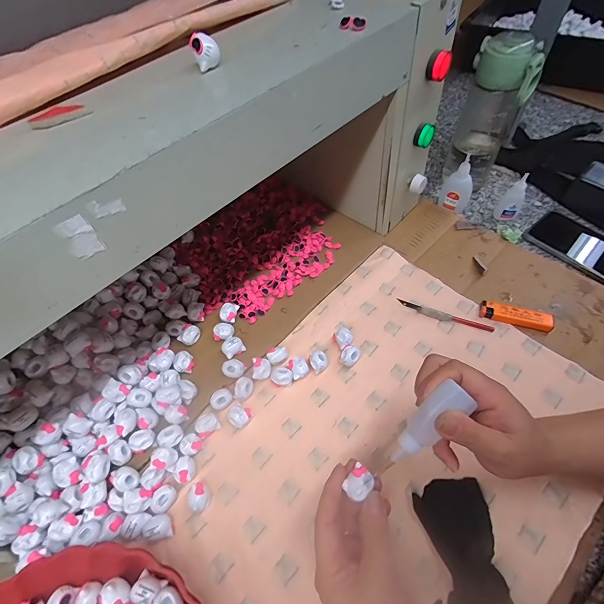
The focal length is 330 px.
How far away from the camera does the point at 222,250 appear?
1.662 ft

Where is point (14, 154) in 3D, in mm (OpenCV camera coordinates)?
(-189, -97, 220)

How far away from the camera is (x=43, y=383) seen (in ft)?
1.184

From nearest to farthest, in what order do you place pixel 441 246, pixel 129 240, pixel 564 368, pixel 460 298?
1. pixel 129 240
2. pixel 564 368
3. pixel 460 298
4. pixel 441 246

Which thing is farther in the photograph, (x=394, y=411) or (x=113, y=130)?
(x=394, y=411)

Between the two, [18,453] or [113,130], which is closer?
[113,130]

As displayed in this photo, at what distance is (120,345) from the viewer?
1.292 ft

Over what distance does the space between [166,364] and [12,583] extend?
21.0 centimetres

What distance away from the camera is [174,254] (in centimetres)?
49.9

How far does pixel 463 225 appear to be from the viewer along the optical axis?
0.509m

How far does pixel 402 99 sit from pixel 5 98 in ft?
1.139

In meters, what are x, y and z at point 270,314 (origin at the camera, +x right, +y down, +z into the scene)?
(-0.042, 0.016, 0.440)

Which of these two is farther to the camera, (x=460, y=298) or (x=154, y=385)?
(x=460, y=298)

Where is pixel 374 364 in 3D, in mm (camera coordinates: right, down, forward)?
(88, 76, 407)

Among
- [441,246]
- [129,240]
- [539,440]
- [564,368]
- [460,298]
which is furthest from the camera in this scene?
[441,246]

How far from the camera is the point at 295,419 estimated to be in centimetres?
37.4

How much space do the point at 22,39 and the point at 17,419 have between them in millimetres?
1317

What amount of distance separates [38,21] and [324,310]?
130.5 cm

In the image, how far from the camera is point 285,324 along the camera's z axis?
0.434 metres

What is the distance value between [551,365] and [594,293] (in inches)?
4.95

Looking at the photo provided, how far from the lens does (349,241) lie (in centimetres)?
49.8

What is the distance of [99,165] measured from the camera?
20.0cm

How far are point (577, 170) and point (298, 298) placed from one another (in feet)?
1.579
